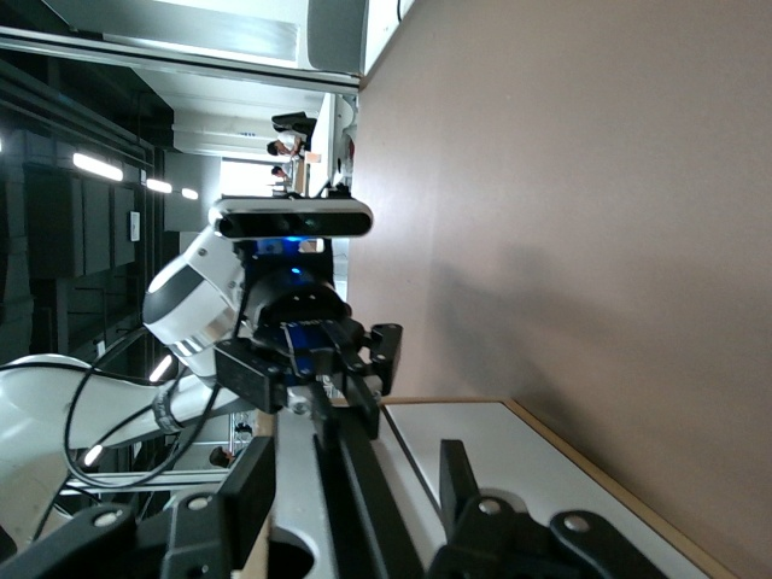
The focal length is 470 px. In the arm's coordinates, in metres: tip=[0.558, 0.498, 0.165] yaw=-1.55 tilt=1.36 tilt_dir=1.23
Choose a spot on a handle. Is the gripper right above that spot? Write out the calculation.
Handle: at (362, 495)
Where the gripper would land: (733, 443)
Gap right in the image ~ -0.016 m
Gap up in the image ~ -0.015 m
Image right, in the arm's axes = (cos(yaw), sin(yaw)) = (cos(-1.55), sin(-1.55)) = (0.021, -1.000)
Image up, in the arm's axes = (-sin(yaw), cos(yaw)) = (1.000, 0.021)
Move = gap right * image right + gap up * image up = -0.016 * (0.021, -1.000) + (-0.015) * (1.000, 0.021) = (-0.015, 0.016) m
Goal = tip + move = (0.558, 0.498) + (-0.015, 0.016) = (0.543, 0.514) m
Length of the move = sqrt((-0.015)**2 + 0.016**2) = 0.022 m
Lined up (within 0.02 m)? 0.022 >= 0.02, so no
